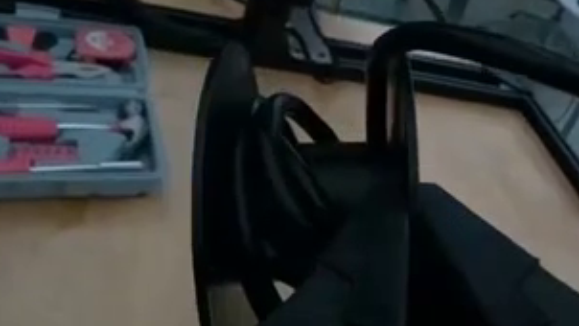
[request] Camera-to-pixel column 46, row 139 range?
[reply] 53.2 centimeters
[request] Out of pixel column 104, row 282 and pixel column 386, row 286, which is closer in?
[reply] Pixel column 386, row 286
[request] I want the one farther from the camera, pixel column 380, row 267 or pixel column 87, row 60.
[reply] Pixel column 87, row 60
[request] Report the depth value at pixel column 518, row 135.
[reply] 77.7 centimeters
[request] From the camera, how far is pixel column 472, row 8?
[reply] 309.8 centimeters
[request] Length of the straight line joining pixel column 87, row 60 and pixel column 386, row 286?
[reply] 61.0 centimeters
